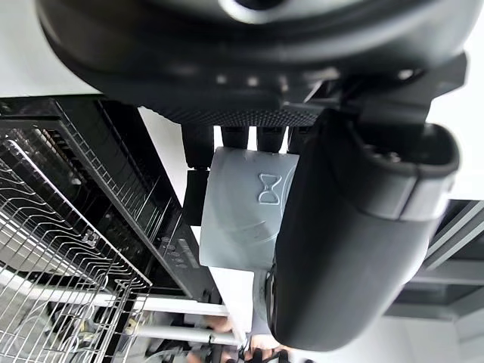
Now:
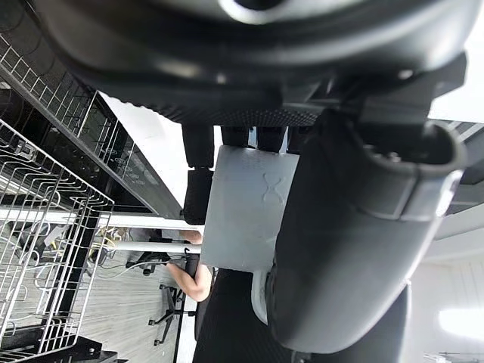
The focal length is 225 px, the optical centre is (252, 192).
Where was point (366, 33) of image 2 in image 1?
on the gripper
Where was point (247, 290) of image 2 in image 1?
out of view
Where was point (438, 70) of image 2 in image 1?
on the gripper
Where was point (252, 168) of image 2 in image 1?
moved
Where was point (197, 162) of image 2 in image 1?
on the gripper
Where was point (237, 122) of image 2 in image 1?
on the gripper
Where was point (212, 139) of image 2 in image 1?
on the gripper
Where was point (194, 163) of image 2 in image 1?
on the gripper
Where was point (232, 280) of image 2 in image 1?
out of view
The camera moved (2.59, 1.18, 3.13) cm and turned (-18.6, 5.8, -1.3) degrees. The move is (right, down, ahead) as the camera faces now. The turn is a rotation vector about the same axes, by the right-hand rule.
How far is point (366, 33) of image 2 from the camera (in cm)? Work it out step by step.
Match in image 1: it moves with the camera, so can't triangulate
Estimated depth ≈ 3.7 cm
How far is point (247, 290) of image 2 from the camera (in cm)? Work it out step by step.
Match in image 1: out of view, so can't triangulate
Estimated depth ≈ 9.6 cm
